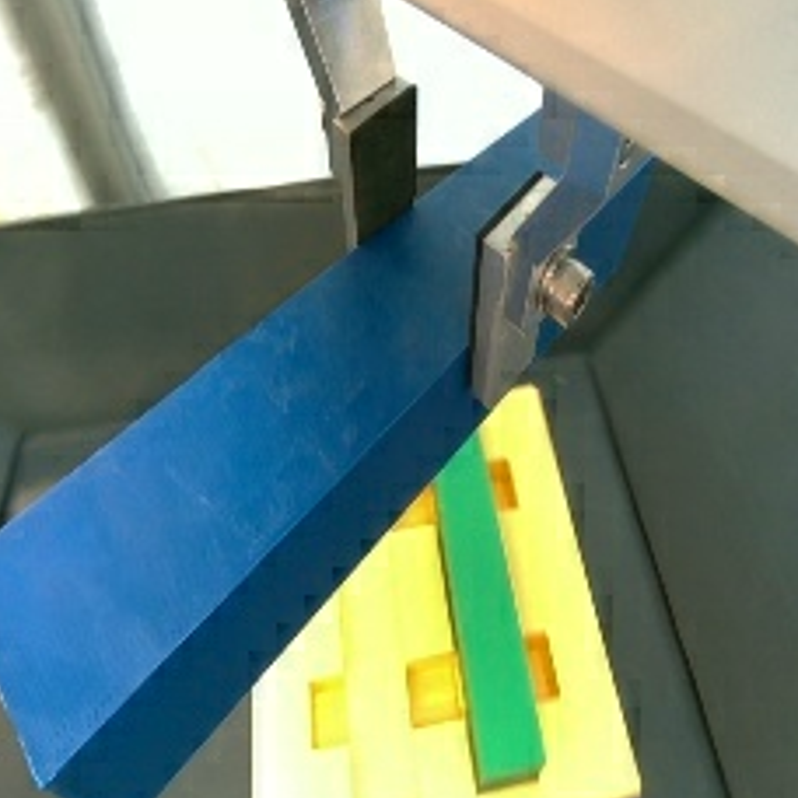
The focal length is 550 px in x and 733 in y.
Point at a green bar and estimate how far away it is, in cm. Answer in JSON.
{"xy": [505, 729], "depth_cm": 31.1}
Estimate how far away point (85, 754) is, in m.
0.094
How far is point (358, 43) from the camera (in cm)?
13.7
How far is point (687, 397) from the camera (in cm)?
43.7
